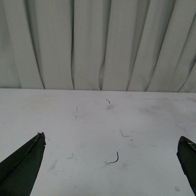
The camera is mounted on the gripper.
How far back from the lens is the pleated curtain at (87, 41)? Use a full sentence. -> Seen from the camera, the pleated curtain at (87, 41) lies at a depth of 56.0 centimeters.
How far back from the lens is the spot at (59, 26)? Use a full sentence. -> Seen from the camera, the spot at (59, 26) lies at a depth of 52.8 centimeters.
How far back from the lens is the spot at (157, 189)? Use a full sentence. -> Seen from the camera, the spot at (157, 189) lies at a depth of 33.3 centimeters.
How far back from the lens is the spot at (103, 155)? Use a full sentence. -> Seen from the camera, the spot at (103, 155) lies at a depth of 40.3 centimeters.
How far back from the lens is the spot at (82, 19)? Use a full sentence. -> Seen from the camera, the spot at (82, 19) lies at a depth of 51.7 centimeters.
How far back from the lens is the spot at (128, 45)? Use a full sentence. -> Seen from the camera, the spot at (128, 45) lies at a depth of 57.1 centimeters.
